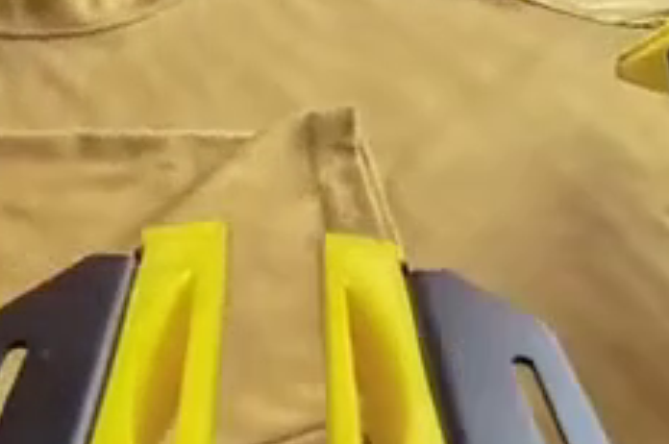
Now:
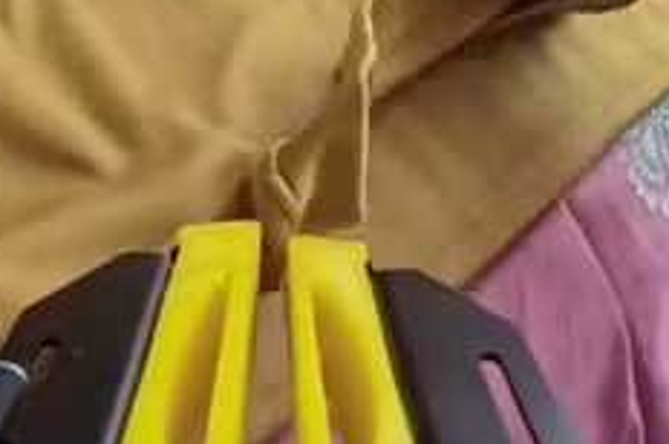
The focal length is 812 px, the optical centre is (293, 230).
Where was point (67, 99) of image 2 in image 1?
out of view
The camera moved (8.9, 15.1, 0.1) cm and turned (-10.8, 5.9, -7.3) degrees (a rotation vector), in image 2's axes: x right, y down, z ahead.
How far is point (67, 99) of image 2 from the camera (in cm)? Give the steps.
Match in image 1: out of view, so can't triangulate
Depth by eye ≈ 23.9 cm
